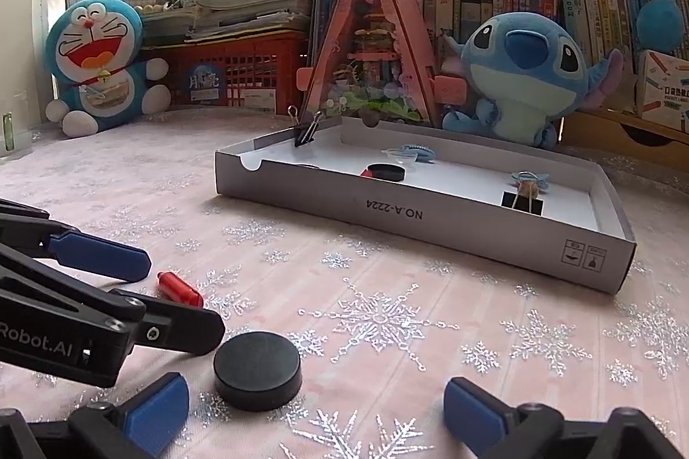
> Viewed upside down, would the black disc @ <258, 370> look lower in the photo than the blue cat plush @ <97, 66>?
no
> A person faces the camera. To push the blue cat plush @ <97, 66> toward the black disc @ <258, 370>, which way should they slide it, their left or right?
left
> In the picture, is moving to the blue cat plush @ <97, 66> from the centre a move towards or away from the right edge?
away from
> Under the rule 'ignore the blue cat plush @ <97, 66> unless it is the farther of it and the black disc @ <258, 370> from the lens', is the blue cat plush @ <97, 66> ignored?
no
